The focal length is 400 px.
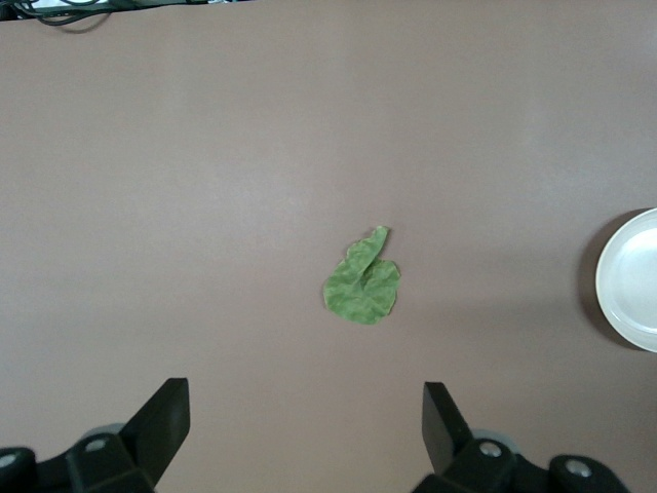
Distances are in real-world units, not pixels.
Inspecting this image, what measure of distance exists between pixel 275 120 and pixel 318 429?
1.540 ft

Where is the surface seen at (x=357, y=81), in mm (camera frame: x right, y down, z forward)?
(37, -243, 570)

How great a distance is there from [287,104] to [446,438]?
546mm

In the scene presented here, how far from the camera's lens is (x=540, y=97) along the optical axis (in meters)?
0.55

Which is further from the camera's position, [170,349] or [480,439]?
[170,349]

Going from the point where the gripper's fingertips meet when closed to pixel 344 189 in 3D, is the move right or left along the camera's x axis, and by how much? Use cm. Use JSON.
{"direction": "right", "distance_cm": 2.9}

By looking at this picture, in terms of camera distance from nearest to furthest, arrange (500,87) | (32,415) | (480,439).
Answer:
(480,439)
(500,87)
(32,415)

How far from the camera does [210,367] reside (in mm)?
617

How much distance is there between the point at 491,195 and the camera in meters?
0.56

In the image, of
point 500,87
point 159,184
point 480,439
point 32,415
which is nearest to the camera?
point 480,439

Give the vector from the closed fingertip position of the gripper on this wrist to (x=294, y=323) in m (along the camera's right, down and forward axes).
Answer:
(-0.046, 0.046, 0.435)

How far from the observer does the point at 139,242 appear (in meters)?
0.62

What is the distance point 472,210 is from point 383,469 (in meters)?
0.41

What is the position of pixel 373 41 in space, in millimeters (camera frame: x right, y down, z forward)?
(59, -299, 565)

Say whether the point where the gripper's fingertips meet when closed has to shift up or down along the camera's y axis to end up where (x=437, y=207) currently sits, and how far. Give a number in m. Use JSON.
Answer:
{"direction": "up", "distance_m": 0.124}

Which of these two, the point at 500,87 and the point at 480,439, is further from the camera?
the point at 500,87

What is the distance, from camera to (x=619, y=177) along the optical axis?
1.777ft

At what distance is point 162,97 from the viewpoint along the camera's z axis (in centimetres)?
60.0

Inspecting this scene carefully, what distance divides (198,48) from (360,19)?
0.24 metres

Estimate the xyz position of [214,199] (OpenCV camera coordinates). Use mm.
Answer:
(-178, -77, 601)

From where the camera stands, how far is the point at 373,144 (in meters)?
0.57

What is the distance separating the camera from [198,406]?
62.2 cm

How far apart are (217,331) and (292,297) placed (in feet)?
0.43

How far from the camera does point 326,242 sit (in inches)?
23.14

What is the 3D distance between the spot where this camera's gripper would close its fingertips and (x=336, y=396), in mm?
463

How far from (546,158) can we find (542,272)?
159mm

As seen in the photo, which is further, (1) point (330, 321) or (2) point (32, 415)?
(2) point (32, 415)
